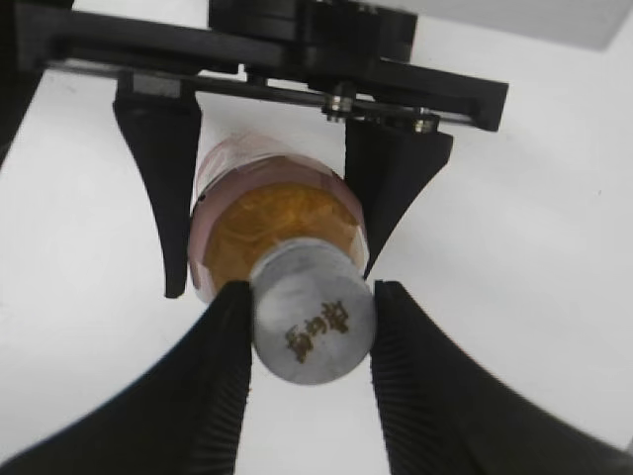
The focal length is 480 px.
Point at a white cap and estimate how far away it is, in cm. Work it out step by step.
Location: (313, 306)
Endpoints: (310, 239), (317, 383)
Size in pixels = sqrt((317 - 310)^2 + (383 - 239)^2) = 144 px
Real size: about 3.4 cm
Distance = focal length * real size / size in pixels = 480 * 3.4 / 144 = 11.3 cm
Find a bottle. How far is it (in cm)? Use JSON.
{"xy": [278, 225], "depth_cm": 13.9}
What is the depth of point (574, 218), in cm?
38.6
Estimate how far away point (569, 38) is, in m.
0.36
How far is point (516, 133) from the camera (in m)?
0.36
